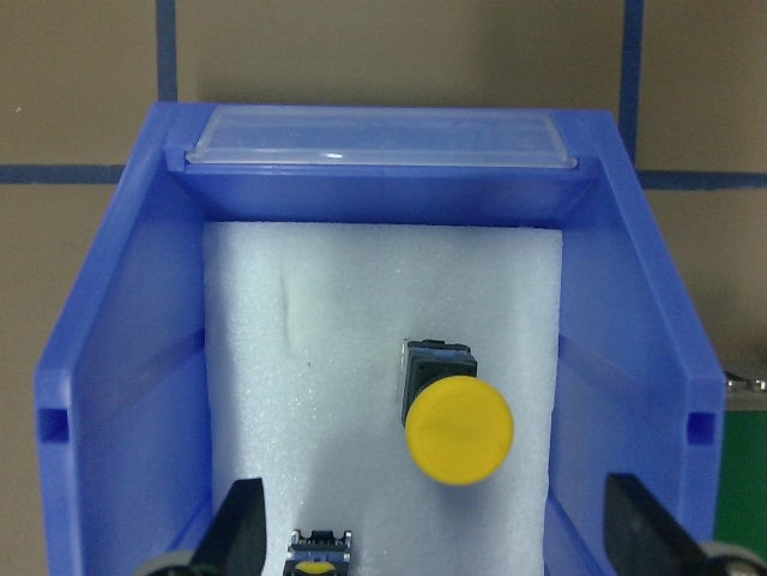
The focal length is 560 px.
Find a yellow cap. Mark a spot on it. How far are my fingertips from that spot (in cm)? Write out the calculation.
Where the fingertips would meet: pixel (429, 489), depth ~ 16.0 cm
Yellow cap: pixel (459, 425), depth ~ 19.5 cm
Ahead = object depth - fingertip depth = 19.5 - 16.0 = 3.5 cm
Right of the fingertips ~ 1.3 cm
Down from the fingertips ~ -1.0 cm
Distance = sqrt(ahead**2 + right**2 + down**2) = sqrt(3.5**2 + 1.3**2 + (-1.0)**2) = 3.9 cm
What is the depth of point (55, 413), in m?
0.162
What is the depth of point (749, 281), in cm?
30.2
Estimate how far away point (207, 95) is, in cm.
28.4
